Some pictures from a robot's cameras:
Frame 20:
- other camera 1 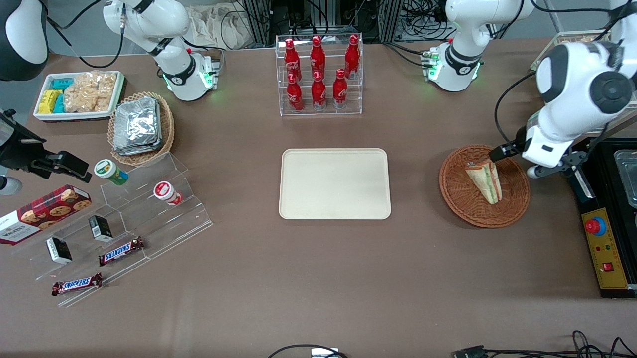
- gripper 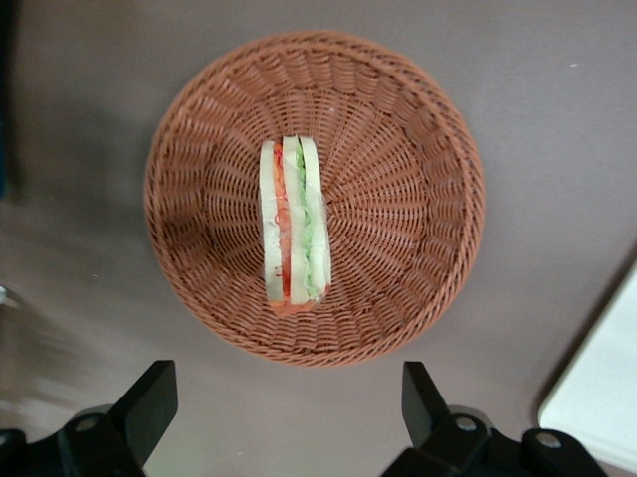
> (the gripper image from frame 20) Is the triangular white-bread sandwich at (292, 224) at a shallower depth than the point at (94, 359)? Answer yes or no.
yes
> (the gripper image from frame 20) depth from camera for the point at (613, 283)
approximately 15 in
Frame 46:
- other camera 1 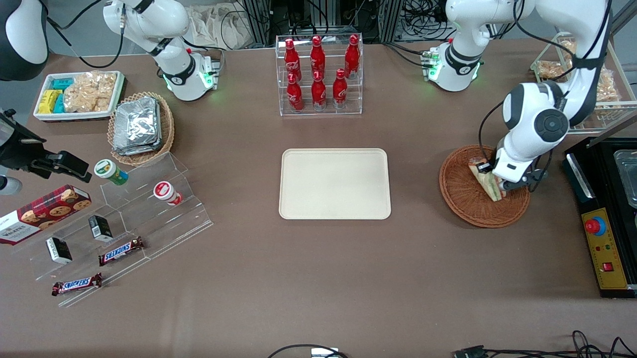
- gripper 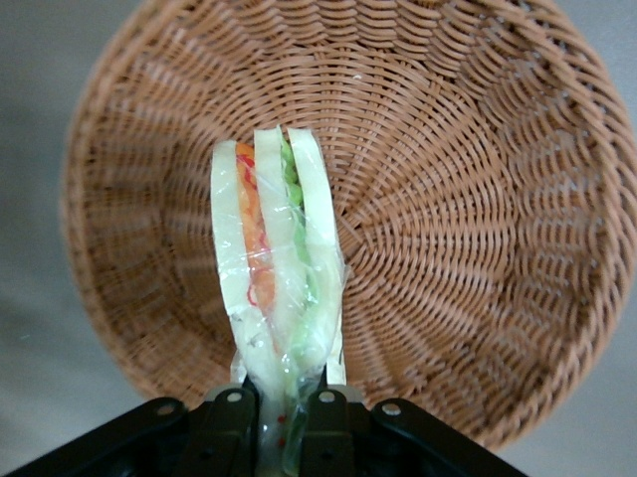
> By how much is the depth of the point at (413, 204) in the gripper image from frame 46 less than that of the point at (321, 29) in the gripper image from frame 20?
4 in
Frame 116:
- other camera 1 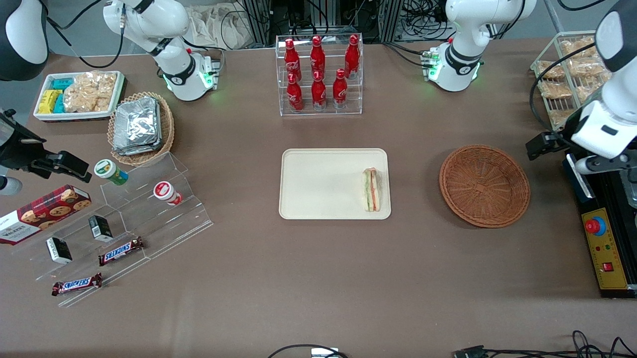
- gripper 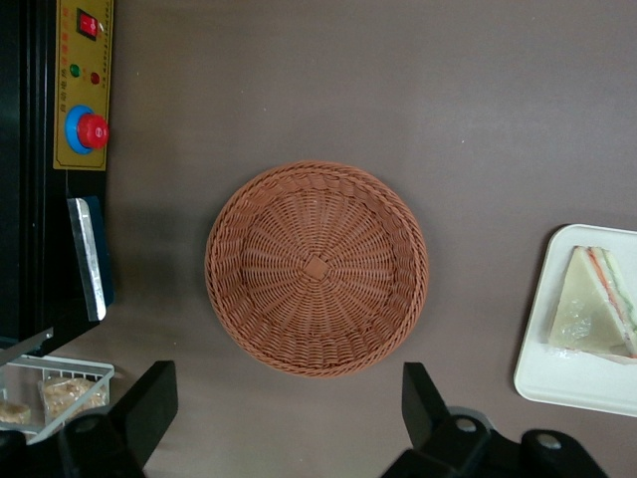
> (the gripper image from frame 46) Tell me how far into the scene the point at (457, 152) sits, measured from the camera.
approximately 8 in
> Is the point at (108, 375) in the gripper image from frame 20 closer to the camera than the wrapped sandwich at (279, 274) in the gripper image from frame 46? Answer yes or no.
no
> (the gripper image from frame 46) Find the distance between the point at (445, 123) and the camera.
approximately 8 in
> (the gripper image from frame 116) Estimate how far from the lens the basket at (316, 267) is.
approximately 22 in
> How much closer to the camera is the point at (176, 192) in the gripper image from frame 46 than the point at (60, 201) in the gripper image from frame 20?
6 in
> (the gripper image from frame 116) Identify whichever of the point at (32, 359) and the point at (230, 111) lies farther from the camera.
the point at (32, 359)
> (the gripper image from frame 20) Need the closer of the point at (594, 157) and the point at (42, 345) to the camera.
the point at (594, 157)
